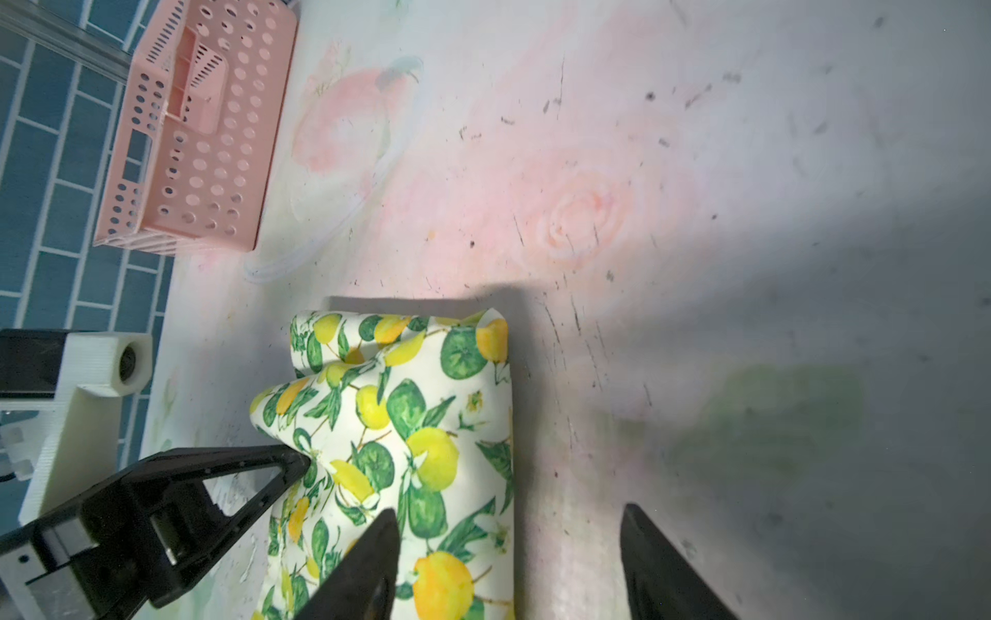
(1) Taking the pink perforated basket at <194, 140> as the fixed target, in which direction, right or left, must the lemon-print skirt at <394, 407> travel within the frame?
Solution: left
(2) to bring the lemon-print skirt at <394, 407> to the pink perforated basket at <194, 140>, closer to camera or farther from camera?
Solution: farther
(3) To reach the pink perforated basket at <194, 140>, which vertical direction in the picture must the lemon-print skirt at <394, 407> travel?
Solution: up
